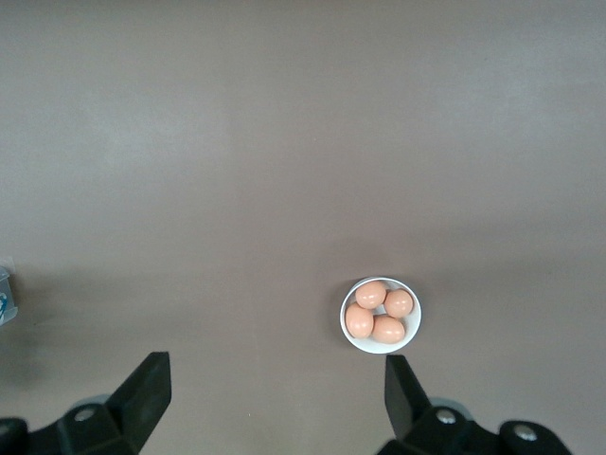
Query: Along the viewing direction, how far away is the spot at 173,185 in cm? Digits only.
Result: 55.7
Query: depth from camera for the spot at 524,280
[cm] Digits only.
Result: 56.5
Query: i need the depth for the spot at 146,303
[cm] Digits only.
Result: 59.0
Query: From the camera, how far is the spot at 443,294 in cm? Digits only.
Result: 57.2
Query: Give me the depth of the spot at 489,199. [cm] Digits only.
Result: 54.7
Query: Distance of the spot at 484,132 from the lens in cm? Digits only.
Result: 53.1
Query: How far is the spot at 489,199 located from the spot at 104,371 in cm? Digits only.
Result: 67.9
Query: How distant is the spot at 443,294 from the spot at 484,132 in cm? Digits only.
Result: 25.1
